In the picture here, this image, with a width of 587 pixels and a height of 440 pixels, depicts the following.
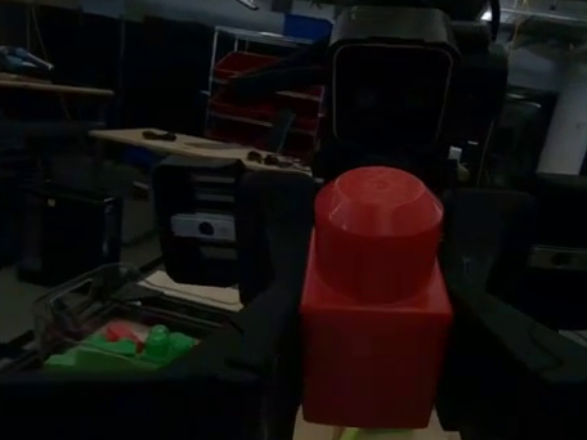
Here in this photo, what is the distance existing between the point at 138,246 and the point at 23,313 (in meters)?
0.837

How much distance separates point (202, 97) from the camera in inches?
153.45

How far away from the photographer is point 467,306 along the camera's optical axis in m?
0.080

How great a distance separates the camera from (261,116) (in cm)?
343.7

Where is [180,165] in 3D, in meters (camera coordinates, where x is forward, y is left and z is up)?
(0.173, 0.045, 0.022)

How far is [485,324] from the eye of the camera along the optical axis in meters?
0.072

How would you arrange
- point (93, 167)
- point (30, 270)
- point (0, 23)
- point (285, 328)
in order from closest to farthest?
1. point (285, 328)
2. point (30, 270)
3. point (93, 167)
4. point (0, 23)

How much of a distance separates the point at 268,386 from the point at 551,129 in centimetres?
501.0

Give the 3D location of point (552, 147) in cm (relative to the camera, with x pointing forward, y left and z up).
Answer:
(415.8, -275.7, 77.4)

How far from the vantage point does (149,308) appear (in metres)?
0.701

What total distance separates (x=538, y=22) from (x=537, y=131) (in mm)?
1113

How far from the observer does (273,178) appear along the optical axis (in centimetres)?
15.3

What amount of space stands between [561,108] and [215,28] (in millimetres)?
3613

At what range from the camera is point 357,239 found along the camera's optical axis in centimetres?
7.6

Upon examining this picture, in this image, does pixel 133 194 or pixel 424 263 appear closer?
pixel 424 263

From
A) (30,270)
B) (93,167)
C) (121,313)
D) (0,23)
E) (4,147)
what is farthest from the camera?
(0,23)

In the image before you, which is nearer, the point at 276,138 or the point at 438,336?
the point at 438,336

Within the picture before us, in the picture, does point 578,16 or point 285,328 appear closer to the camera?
point 285,328

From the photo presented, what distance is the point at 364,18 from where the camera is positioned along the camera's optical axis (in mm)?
157

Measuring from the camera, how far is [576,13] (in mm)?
3877

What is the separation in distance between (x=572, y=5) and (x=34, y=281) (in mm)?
5098

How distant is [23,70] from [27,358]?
3.741 meters

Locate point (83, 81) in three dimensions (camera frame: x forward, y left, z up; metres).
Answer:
(3.866, 1.850, 1.225)
